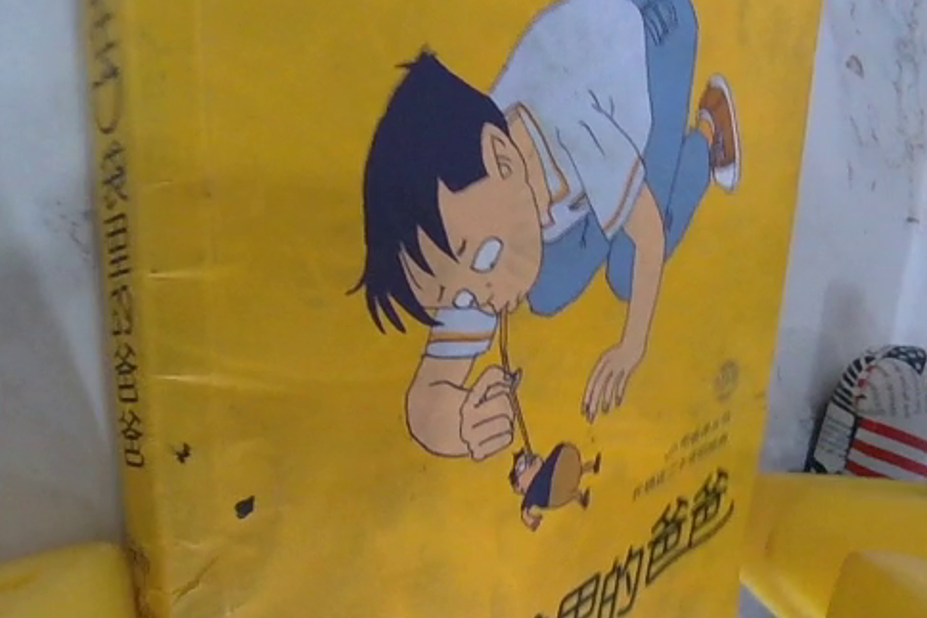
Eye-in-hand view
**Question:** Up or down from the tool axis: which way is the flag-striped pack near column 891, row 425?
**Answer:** down

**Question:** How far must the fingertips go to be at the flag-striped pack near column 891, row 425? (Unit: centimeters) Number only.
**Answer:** 20.1

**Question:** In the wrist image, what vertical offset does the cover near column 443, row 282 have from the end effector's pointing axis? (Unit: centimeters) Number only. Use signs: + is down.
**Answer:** -2.9

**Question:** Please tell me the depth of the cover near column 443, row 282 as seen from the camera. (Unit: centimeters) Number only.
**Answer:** 10.6

